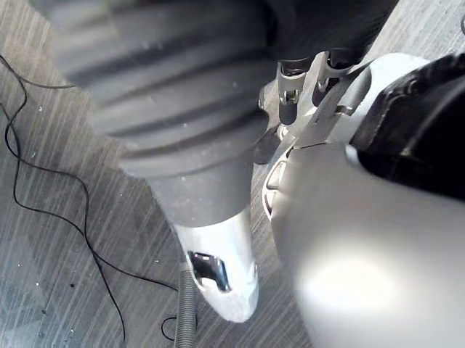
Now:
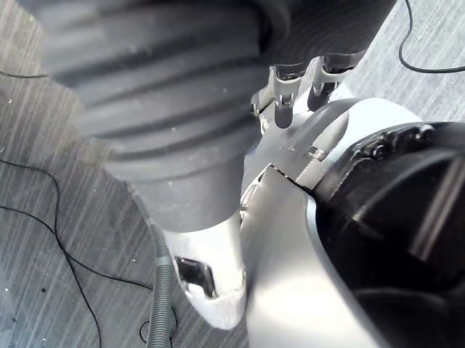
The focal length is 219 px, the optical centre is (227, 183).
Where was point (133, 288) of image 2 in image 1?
[156, 287]
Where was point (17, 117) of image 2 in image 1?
[47, 124]
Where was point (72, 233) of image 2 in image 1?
[99, 234]
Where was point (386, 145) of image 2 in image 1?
moved
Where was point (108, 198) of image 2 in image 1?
[133, 202]
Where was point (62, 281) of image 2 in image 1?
[89, 278]
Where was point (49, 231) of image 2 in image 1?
[78, 232]
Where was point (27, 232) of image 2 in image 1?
[57, 232]
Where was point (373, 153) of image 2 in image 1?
moved
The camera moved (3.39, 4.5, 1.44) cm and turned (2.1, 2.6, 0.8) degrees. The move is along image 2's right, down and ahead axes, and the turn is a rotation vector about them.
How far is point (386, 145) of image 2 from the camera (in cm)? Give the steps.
Same point in image 1: it moved, so can't triangulate
Depth by eye ≈ 11.3 cm
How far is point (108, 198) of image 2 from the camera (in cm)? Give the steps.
Same point in image 1: (133, 202)
Lens distortion: small
Without the rotation = (133, 202) rotated by (-2.1, -2.6, -0.8) degrees = (121, 212)
Shift in y = 212 - 198 = 14 px
Pixels from centre = 212 - 183 = 29 px
Depth = (focal length · move down - pixels from centre · move ahead) / shift = (219 · 4.5 - 29 · 1.44) / 14 = (985.5 - 41.76) / 14 = 943.74 / 14 = 67.4 cm
